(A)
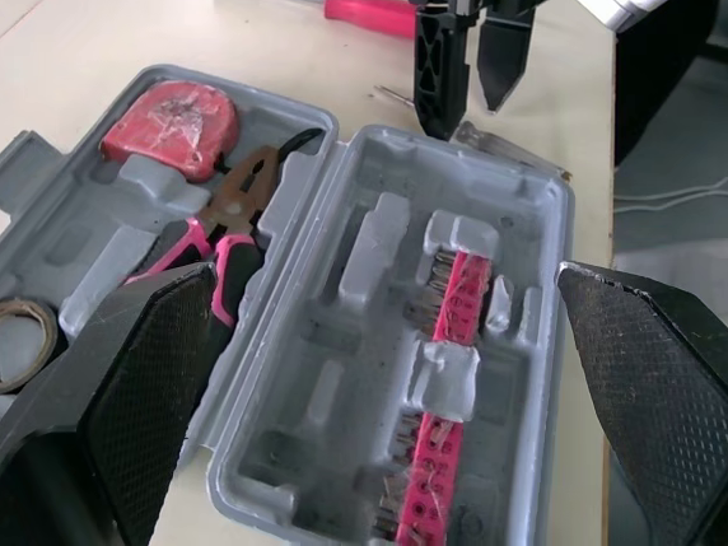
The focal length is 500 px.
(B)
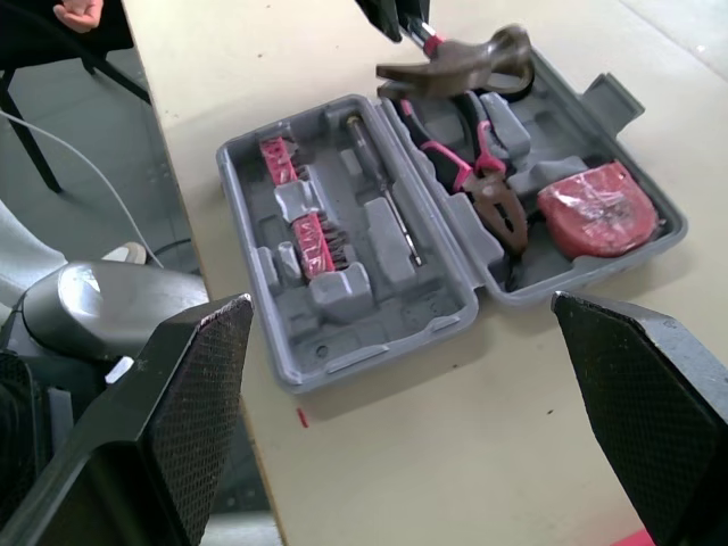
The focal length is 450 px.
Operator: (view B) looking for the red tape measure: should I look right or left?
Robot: Right
